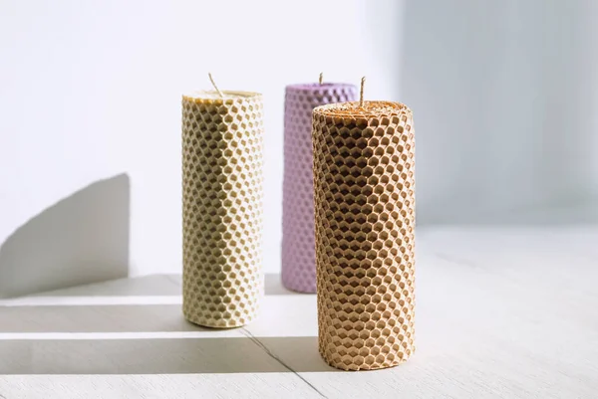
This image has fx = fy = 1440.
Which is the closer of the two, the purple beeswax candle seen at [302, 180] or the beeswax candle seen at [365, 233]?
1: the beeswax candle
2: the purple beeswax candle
1

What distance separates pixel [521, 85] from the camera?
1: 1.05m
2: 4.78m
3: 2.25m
1

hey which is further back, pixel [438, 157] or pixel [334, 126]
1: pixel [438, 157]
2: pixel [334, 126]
1

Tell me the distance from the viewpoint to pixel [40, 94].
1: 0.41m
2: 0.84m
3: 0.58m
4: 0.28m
2

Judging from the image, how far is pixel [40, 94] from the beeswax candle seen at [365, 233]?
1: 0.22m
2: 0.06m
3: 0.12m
1

